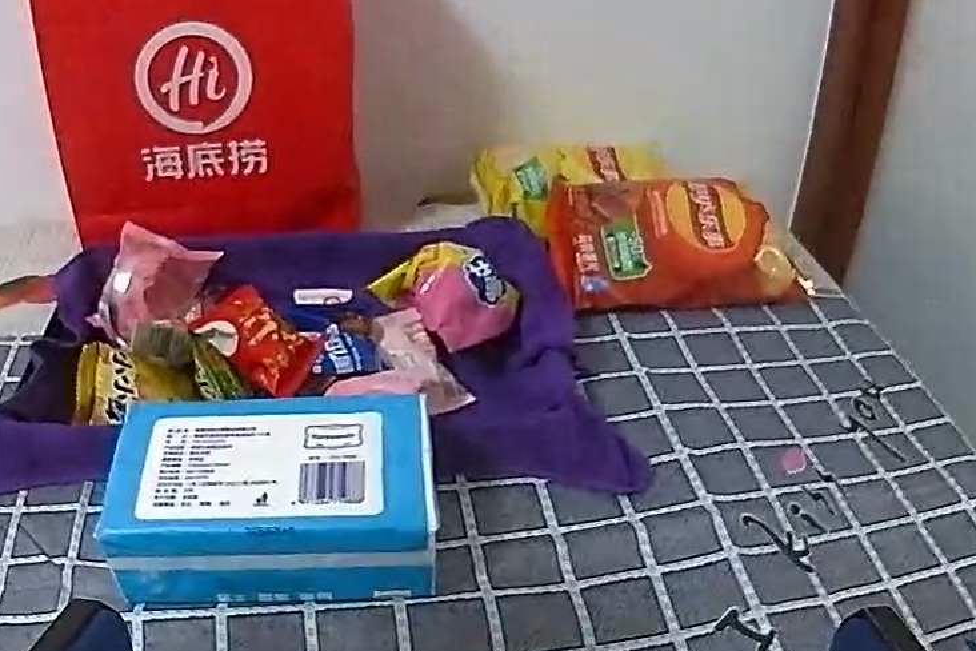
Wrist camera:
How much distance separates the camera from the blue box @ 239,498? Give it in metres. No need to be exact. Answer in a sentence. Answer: The blue box @ 239,498 appears at a camera distance of 0.36m.
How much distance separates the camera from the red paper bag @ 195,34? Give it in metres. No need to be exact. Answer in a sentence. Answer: The red paper bag @ 195,34 appears at a camera distance of 0.50m.
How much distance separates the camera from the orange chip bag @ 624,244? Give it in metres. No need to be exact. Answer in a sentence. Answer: The orange chip bag @ 624,244 appears at a camera distance of 0.58m.
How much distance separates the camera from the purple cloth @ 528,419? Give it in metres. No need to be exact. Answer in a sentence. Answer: The purple cloth @ 528,419 appears at a camera distance of 0.44m.
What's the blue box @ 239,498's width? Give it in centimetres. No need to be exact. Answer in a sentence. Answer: To grasp the blue box @ 239,498, the gripper must open about 10cm.
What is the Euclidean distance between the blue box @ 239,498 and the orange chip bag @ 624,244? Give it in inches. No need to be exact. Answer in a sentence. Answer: Measured point to point, the blue box @ 239,498 and the orange chip bag @ 624,244 are 13in apart.
